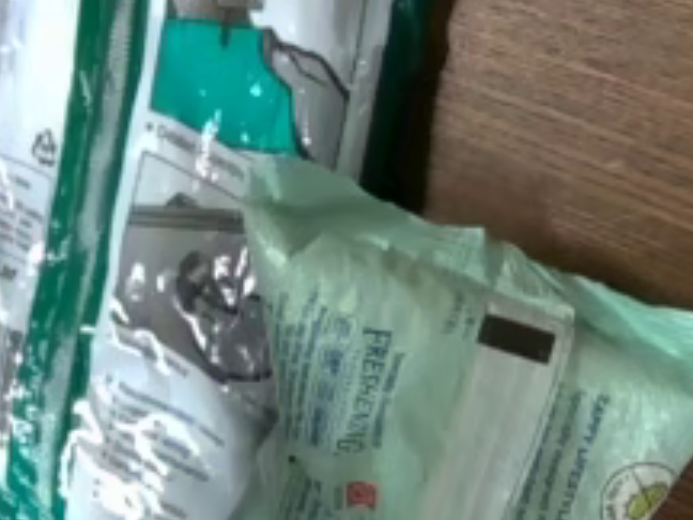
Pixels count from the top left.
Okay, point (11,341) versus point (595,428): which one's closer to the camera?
Point (595,428).
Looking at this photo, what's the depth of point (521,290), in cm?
About 14.8 centimetres.
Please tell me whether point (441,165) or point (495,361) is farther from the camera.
Point (441,165).
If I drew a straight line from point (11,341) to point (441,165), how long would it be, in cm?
About 11.4 centimetres.
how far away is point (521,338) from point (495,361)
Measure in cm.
About 0.5 centimetres.
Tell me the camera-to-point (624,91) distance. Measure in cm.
About 16.4 centimetres.
